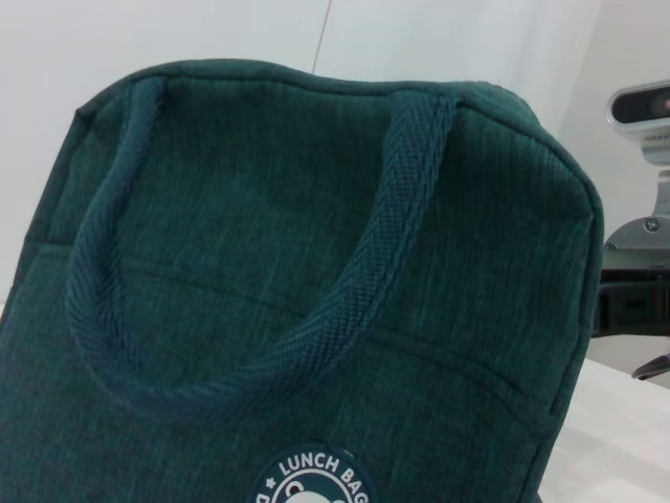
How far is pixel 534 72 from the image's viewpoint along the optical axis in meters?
1.284

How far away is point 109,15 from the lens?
0.457 meters

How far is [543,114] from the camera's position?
4.751ft

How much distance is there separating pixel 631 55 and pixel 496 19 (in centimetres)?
73.5

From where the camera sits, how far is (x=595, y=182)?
5.345 ft

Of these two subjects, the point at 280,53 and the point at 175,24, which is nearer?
the point at 175,24

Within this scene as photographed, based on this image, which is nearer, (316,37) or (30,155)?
(30,155)

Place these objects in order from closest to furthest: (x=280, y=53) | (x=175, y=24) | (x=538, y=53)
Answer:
(x=175, y=24)
(x=280, y=53)
(x=538, y=53)

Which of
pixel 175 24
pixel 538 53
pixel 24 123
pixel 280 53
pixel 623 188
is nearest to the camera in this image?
pixel 24 123

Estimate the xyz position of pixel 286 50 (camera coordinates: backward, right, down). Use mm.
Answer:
(-627, -42, -199)

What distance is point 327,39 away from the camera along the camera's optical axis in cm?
67.5

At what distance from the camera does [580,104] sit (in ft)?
5.360

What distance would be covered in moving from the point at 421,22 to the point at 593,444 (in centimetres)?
55.7

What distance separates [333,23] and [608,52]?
118.3 cm

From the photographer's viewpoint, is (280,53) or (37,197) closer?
(37,197)

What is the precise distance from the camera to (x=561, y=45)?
1.388m

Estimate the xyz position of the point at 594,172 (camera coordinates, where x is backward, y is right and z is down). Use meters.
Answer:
(-1.629, 0.672, -0.208)

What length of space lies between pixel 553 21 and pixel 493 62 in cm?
29.5

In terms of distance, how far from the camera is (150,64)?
50.1 cm

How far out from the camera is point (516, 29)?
112.2 centimetres

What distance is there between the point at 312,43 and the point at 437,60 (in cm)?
30.3

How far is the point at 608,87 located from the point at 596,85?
0.098 feet

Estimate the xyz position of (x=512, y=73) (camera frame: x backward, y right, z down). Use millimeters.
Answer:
(-1177, 336, -331)
